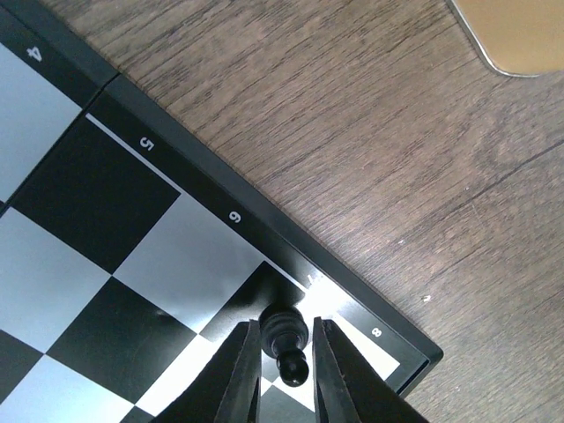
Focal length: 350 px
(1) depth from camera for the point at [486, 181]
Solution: It's roughly 13.2 cm from the lens.
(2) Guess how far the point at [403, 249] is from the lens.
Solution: Roughly 13.2 cm.
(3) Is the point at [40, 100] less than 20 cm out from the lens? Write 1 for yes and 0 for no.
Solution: 1
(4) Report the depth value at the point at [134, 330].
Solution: About 10.4 cm from the camera.
